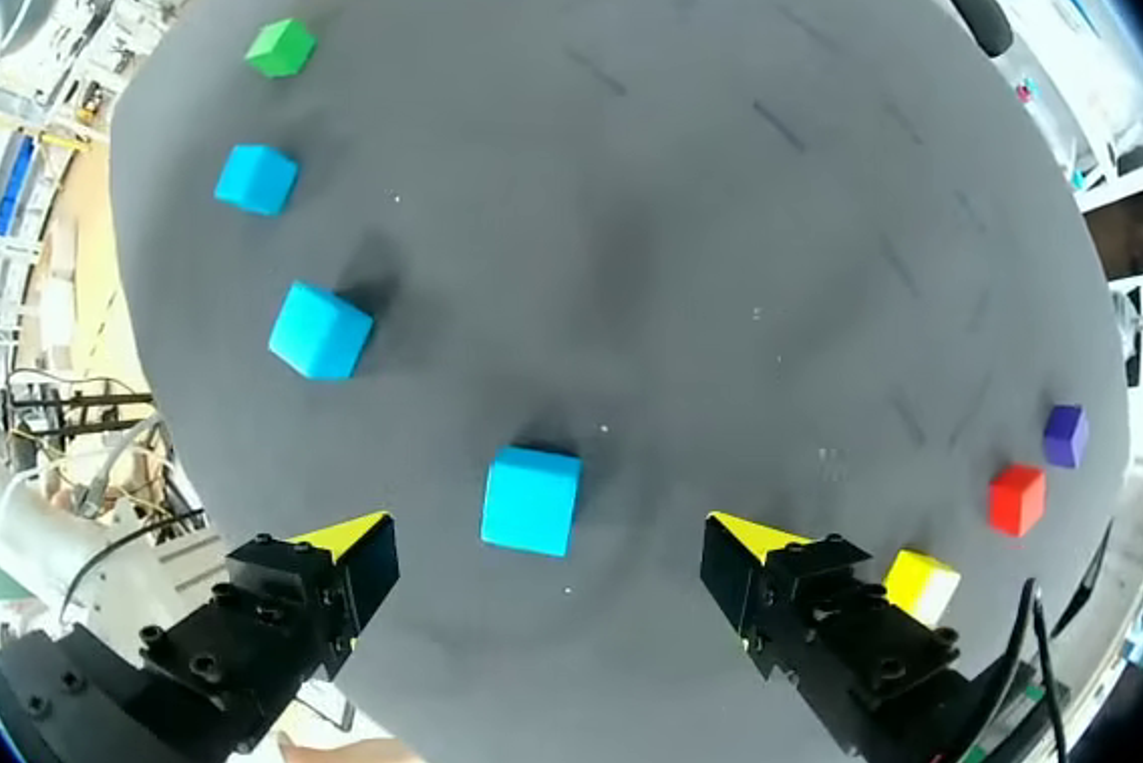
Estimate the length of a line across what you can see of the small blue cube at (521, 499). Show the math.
Physical size ~ 3.0 cm
Edge pixels: (485, 493), (574, 508)
Size in the image = sqrt((574 - 485)**2 + (508 - 493)**2) = 90 px
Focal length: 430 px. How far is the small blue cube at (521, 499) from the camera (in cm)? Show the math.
Depth = focal length * physical size / size in the image = 430 * 3.0 / 90 = 14.3 cm
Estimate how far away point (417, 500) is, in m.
0.170
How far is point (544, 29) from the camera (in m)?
0.165
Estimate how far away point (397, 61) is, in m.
0.173
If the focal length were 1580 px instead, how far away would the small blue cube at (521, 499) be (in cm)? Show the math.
Depth = focal length * physical size / size in the image = 1580 * 3.0 / 90 = 52.7 cm
